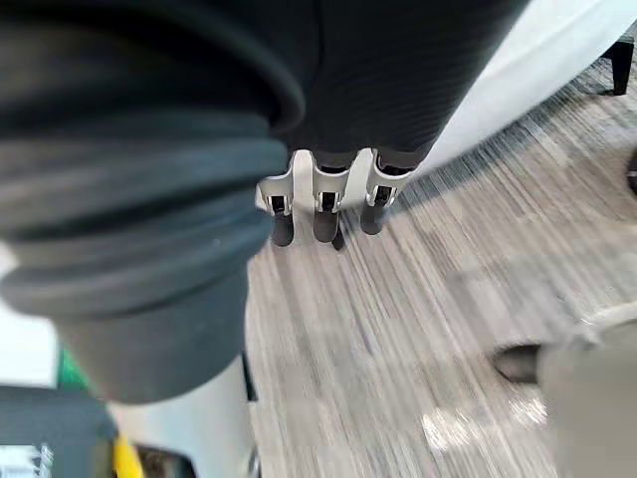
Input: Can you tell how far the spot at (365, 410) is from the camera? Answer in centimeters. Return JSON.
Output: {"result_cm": 55.8}
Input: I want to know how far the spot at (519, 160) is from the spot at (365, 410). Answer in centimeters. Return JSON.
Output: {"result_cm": 55.7}
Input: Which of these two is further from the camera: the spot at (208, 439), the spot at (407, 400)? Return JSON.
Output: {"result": "spot at (407, 400)"}
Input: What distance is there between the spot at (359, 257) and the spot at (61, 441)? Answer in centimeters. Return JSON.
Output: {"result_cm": 65.8}
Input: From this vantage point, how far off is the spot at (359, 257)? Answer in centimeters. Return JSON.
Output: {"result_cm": 65.6}
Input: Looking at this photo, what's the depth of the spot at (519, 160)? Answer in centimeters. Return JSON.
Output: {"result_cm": 57.9}
